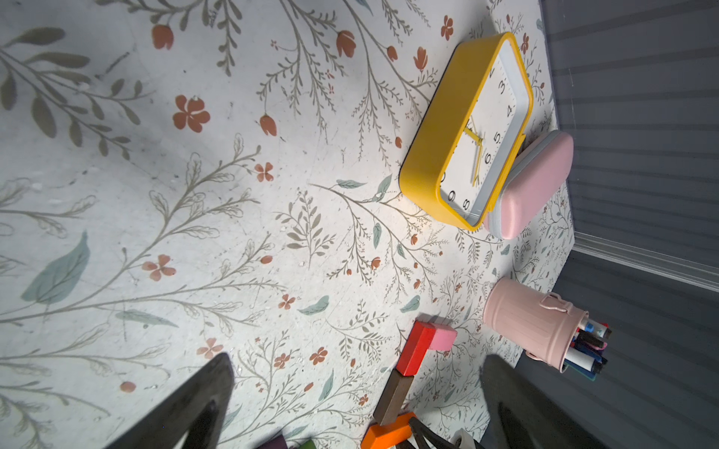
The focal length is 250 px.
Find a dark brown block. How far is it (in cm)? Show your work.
Pixel: (398, 385)
Edge pixels: (381, 425), (402, 375)
Size in pixels = √((402 - 381)² + (425 - 375)²) = 54 px
Real size ≈ 6.1 cm
Depth = focal length × real size / size in pixels = 250 × 6.1 / 54 = 28.2 cm
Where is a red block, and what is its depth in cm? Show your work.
Pixel: (420, 337)
Edge pixels: (403, 375), (427, 323)
Size in pixels = √((427 - 403)² + (375 - 323)²) = 57 px
Real size ≈ 6.3 cm
Depth = focal length × real size / size in pixels = 250 × 6.3 / 57 = 27.6 cm
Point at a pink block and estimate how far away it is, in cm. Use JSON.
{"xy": [445, 335], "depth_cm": 32.7}
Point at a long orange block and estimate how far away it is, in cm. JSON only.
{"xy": [385, 435], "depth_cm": 30.3}
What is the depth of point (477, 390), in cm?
50.9
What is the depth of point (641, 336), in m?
0.575
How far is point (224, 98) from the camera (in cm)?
13.5
